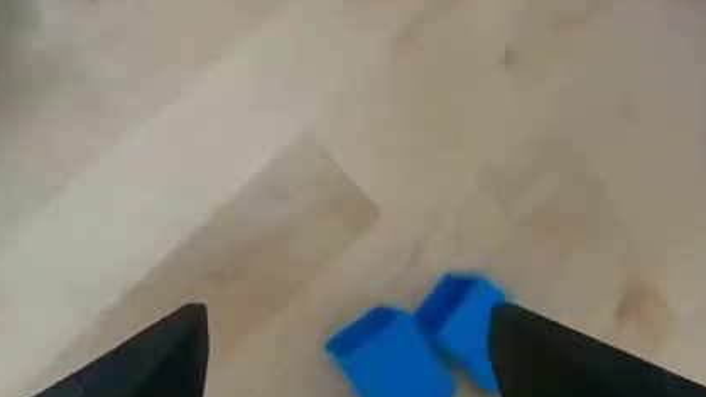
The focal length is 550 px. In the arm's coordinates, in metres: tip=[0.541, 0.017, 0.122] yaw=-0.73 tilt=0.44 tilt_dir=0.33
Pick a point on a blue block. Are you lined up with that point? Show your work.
Blue block: at (402, 384)
Where the gripper would land: (252, 294)
Offset right in the image: about 0.053 m
Offset up in the image: about -0.034 m
Image right, in the arm's axes = (cos(yaw), sin(yaw)) = (cos(-0.73), sin(-0.73)) = (0.745, -0.667)
Image up, in the arm's axes = (-sin(yaw), cos(yaw)) = (0.667, 0.745)
Move = offset right * image right + offset up * image up = 0.053 * (0.745, -0.667) + (-0.034) * (0.667, 0.745) = (0.017, -0.061) m
Goal = tip + move = (0.541, 0.017) + (0.017, -0.061) = (0.558, -0.044) m
Length of the move = sqrt(0.017^2 + (-0.061)^2) = 0.063 m
Lined up (within 0.02 m)? 0.063 >= 0.02, so no
